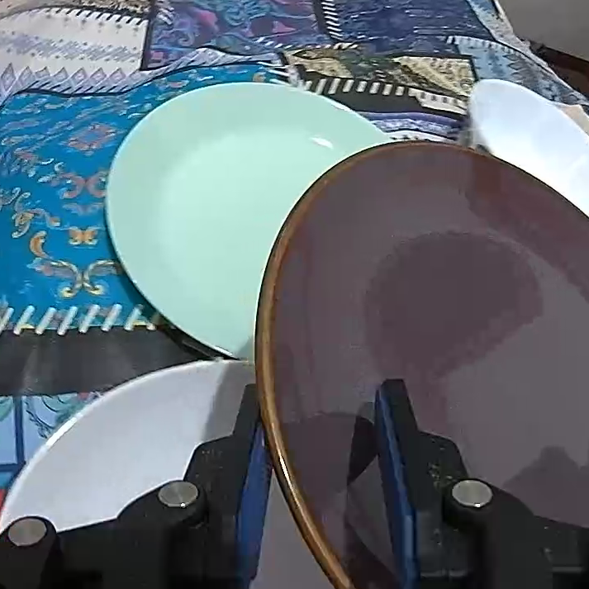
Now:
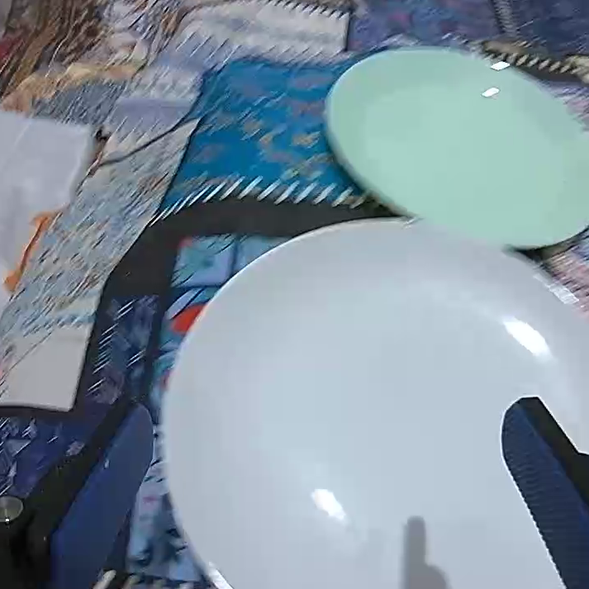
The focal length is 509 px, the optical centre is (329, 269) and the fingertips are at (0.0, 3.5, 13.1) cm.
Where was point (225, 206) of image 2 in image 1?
out of view
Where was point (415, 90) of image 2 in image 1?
[215, 147]
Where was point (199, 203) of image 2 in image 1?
out of view
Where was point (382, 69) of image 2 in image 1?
[177, 123]
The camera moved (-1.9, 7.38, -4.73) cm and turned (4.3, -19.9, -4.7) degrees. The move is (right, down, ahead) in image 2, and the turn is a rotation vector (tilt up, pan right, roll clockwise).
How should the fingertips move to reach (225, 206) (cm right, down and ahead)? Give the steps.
Same point in image 1: out of view, so can't triangulate
Depth by eye ≈ 26.3 cm
Right of the camera = (x − centre x) × depth ÷ focal length = (225 − 329) × 26.3 ÷ 509 = -5.4 cm
Down from the camera = (y − centre y) × depth ÷ focal length = (206 − 269) × 26.3 ÷ 509 = -3.3 cm
From the fingertips = (right, down, depth) − fingertips = (-5.4, -3.3, 26.3) − (0.0, 3.5, 13.1) = (-5.4, -6.8, 13.2) cm
Is that point where the fingertips would close? no
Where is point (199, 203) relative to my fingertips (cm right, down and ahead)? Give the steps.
Same point in image 1: out of view, so can't triangulate
Depth by eye ≈ 27.0 cm
Right of the camera ≈ -7.1 cm
Down from the camera ≈ -3.6 cm
From the fingertips = (right, down, depth) − fingertips = (-7.1, -3.6, 27.0) − (0.0, 3.5, 13.1) = (-7.1, -7.1, 13.9) cm
Is that point where the fingertips would close? no
